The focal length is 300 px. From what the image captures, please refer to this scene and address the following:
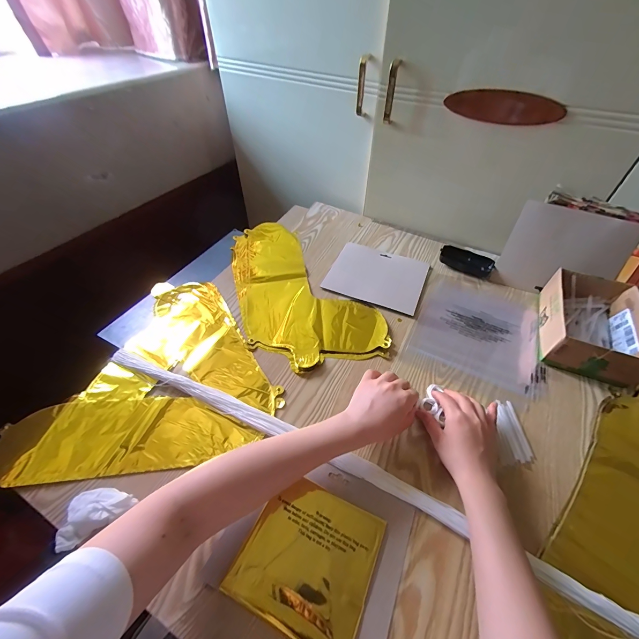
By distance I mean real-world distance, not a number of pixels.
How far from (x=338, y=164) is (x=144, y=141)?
70.9 centimetres

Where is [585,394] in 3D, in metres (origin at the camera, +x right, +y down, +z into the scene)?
(0.418, 0.118, 0.478)

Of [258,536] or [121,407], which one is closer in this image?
[258,536]

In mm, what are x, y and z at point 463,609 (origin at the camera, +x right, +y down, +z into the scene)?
(149, 299, 314)

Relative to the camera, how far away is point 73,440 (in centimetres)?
42.3

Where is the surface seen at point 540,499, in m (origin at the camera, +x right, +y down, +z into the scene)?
(0.276, 0.225, 0.380)

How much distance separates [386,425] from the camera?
1.243 feet

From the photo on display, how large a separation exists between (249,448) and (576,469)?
42.8cm

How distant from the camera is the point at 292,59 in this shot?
1207 mm

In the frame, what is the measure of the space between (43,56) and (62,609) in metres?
1.738

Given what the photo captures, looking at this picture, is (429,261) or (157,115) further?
(157,115)

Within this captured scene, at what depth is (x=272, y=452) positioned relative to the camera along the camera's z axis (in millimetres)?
334

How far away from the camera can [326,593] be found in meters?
0.319

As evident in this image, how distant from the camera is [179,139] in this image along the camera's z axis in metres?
1.004

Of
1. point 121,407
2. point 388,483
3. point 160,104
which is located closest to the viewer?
point 388,483

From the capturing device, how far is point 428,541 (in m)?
0.352

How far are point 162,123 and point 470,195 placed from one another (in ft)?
3.048

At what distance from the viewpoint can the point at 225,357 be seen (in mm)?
509

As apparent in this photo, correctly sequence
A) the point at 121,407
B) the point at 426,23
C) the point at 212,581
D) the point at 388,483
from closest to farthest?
the point at 212,581, the point at 388,483, the point at 121,407, the point at 426,23

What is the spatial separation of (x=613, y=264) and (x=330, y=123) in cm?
100.2

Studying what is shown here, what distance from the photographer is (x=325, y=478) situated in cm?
39.5

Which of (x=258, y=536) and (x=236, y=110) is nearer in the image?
(x=258, y=536)

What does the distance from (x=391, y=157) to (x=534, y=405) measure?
1.983 feet
